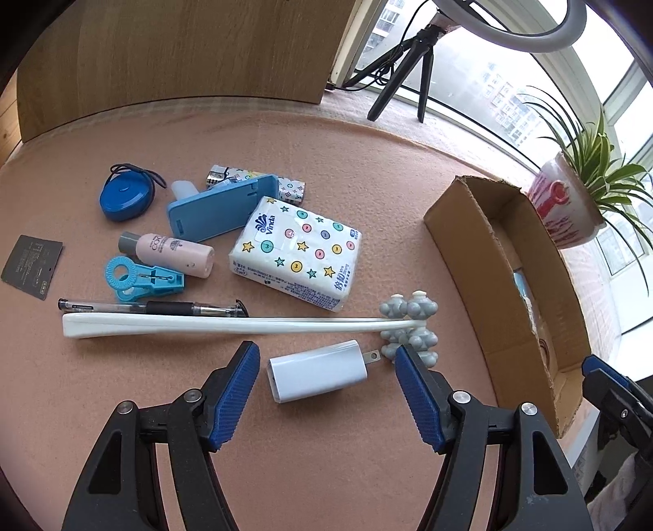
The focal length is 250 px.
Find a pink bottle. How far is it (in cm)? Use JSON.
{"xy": [171, 250], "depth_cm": 13.1}
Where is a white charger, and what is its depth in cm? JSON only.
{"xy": [316, 376], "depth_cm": 11.3}
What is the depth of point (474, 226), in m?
0.180
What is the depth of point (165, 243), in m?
0.131
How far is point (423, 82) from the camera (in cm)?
30.2
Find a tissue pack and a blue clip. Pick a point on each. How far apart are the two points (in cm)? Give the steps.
Tissue pack: pixel (296, 253), depth: about 14.5 cm
Blue clip: pixel (142, 280), depth: about 11.6 cm
Gap in the image plane: about 9.0 cm
Depth gap = 14.5 - 11.6 = 2.9 cm
Total distance = sqrt(gap in the image plane^2 + depth gap^2) = sqrt(9.0^2 + 2.9^2) = 9.5 cm
